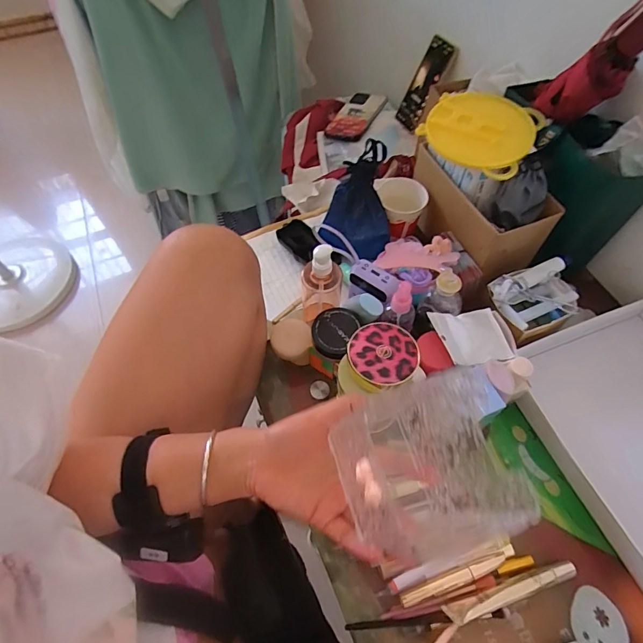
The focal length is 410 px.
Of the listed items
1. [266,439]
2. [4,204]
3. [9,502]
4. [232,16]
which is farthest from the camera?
[4,204]

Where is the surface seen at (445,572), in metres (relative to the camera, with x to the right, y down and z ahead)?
(0.123, 0.248, 0.410)

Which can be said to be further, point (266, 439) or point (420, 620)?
point (420, 620)

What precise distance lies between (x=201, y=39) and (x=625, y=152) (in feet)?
2.527

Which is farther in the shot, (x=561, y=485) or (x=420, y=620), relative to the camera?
(x=561, y=485)

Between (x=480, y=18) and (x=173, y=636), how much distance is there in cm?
146.0

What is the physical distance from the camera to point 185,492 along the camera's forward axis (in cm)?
33.6

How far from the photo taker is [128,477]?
13.17 inches

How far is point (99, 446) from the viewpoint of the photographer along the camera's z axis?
350mm

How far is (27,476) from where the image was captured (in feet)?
0.868

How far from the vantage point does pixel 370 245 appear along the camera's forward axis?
60.3 centimetres

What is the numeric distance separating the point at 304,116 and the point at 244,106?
10.49 inches

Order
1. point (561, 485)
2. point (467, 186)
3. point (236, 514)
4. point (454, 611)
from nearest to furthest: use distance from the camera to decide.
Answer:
point (454, 611), point (561, 485), point (467, 186), point (236, 514)

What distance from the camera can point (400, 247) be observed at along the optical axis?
0.564 metres

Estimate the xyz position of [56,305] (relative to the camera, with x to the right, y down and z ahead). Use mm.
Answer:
(-918, -57, 1433)

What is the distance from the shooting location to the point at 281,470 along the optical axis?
334mm

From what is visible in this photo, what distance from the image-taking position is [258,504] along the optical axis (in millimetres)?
724

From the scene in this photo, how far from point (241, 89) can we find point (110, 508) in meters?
0.992

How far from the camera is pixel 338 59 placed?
3.854ft

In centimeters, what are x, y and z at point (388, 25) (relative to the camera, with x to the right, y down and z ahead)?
(17.9, -78.3, 109.4)

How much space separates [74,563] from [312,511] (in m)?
0.172

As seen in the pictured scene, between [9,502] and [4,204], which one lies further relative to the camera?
[4,204]

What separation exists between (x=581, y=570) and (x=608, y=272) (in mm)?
391
